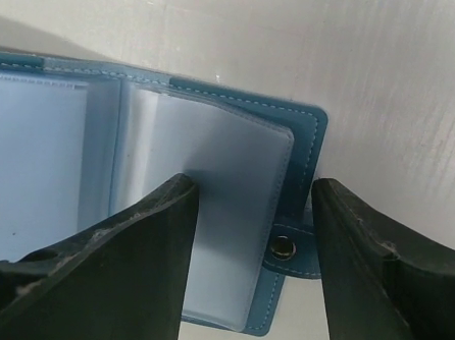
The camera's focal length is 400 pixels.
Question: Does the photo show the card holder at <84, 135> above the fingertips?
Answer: Yes.

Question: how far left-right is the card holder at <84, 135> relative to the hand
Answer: Laterally, the card holder at <84, 135> lies away from the gripper tips by 5.7 centimeters left.

